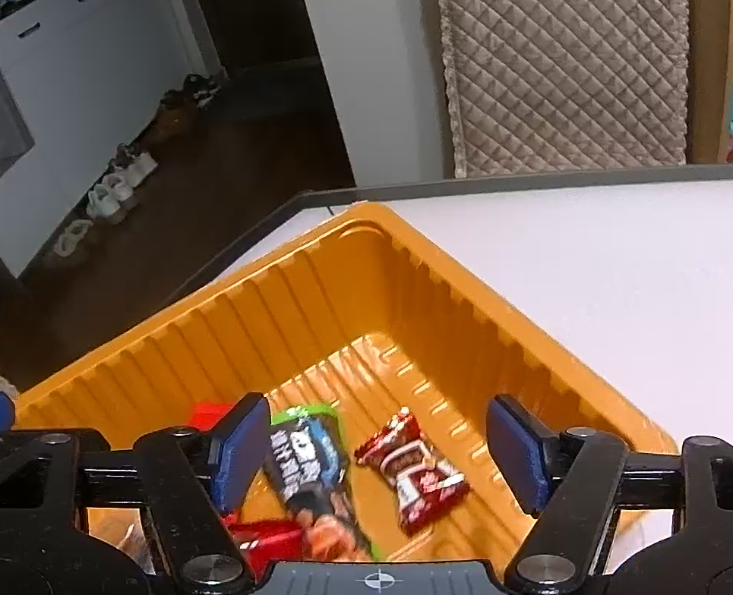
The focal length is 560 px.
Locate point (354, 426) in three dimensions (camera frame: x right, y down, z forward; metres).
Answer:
(-0.006, 0.065, 0.284)

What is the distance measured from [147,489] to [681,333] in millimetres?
288

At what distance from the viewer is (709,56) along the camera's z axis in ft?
2.346

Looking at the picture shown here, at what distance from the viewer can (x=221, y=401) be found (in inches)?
11.86

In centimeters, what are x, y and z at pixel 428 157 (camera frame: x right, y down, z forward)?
(15.0, -34.1, 135.1)

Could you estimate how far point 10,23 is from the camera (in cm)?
160.1

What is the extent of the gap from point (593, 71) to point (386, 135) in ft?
1.942

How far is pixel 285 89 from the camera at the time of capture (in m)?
2.594

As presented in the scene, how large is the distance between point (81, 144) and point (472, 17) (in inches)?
71.71

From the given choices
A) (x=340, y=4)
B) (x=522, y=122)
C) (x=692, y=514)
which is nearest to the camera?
(x=692, y=514)

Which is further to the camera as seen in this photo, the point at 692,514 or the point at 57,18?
the point at 57,18

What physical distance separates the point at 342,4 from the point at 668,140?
28.50 inches

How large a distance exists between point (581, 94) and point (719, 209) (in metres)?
0.630

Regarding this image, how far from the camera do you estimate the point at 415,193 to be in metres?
0.424

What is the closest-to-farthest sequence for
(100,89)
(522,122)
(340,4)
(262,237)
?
(262,237) → (522,122) → (340,4) → (100,89)

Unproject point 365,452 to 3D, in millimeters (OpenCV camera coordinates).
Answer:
(-1, 73, 259)

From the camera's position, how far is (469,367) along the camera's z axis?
0.254 metres

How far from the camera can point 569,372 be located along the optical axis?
0.200 meters

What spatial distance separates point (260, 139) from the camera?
2.272 m

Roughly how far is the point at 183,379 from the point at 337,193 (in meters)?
0.220

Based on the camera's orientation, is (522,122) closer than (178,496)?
No

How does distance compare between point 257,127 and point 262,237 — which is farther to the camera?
point 257,127

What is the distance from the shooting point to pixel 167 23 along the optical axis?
250.6 cm
